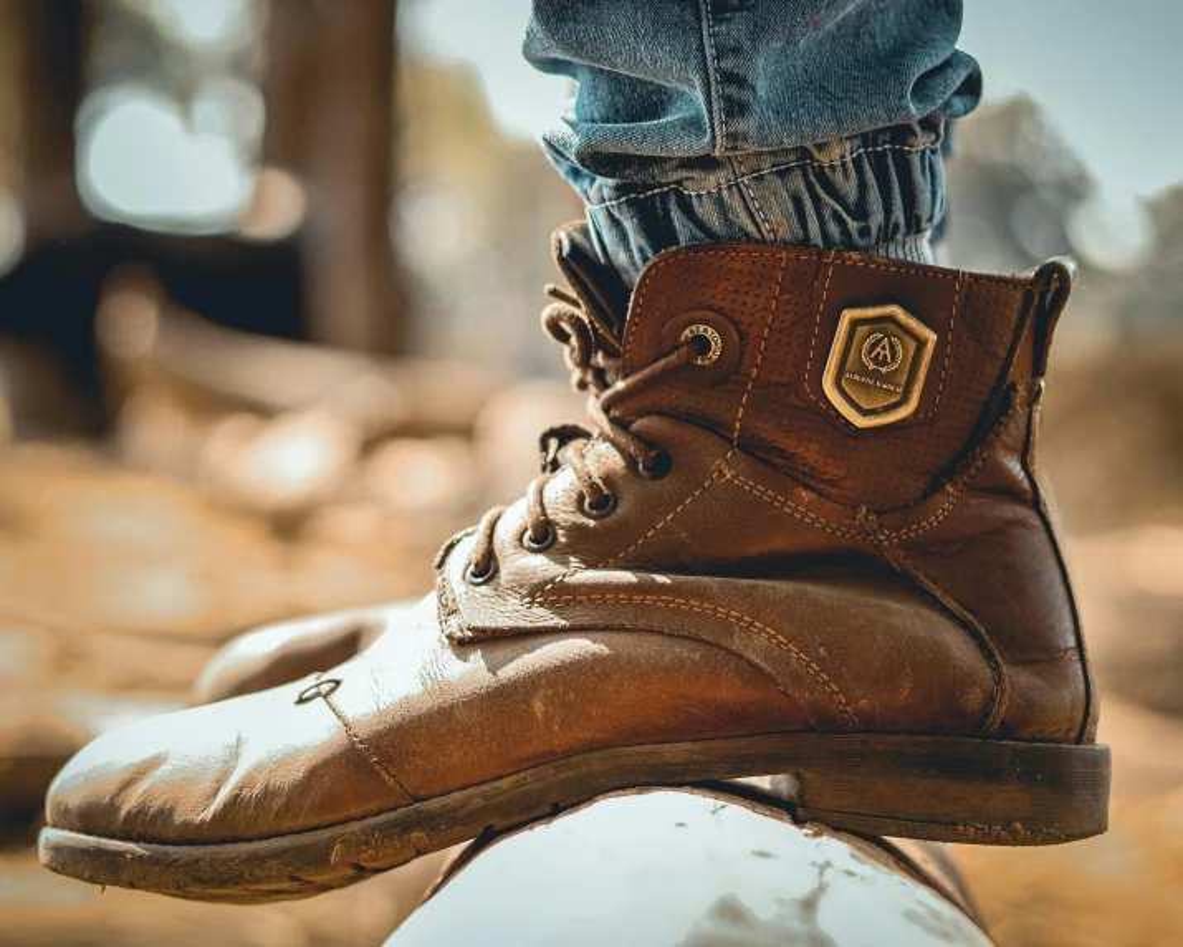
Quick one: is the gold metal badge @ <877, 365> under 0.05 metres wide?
Yes
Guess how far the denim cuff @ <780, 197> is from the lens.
Around 41.4 centimetres
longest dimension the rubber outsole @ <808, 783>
Around 29.8 centimetres
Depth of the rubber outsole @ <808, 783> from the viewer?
Around 40.7 centimetres
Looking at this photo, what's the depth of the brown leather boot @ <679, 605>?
Around 41.2 centimetres
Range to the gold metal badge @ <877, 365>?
Around 41.2 centimetres
